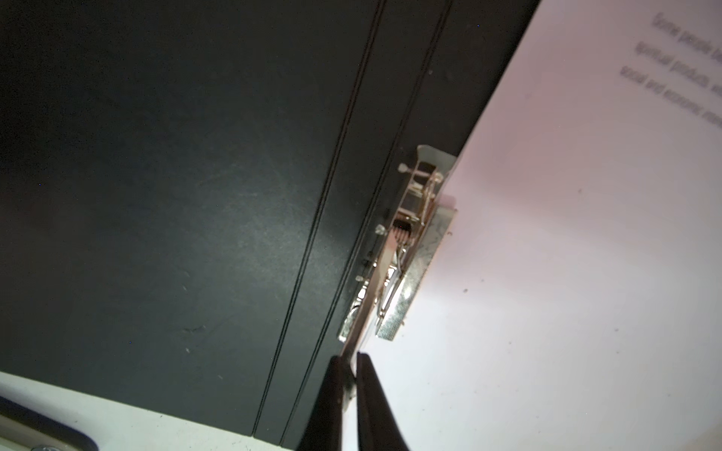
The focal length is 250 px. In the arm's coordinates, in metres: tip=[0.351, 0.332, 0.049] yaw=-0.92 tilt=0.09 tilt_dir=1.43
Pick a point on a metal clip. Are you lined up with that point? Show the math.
Metal clip: pixel (414, 233)
Going straight down, the gripper lands at: (349, 308)
Error right in the image ≈ 0.027 m
Error up in the image ≈ 0.040 m
Image right, in the arm's axes = (cos(yaw), sin(yaw)) = (cos(-0.92), sin(-0.92)) = (0.606, -0.796)
Image up, in the arm's axes = (-sin(yaw), cos(yaw)) = (0.796, 0.606)
Move = error right · image right + error up · image up = 0.027 · (0.606, -0.796) + 0.040 · (0.796, 0.606) = (0.048, 0.003) m
Target = tip + move = (0.351, 0.332) + (0.048, 0.003) = (0.399, 0.335) m
Distance to move = √(0.048² + 0.003²) = 0.048 m
Lined up (within 0.02 m)? 0.048 ≥ 0.02, so no
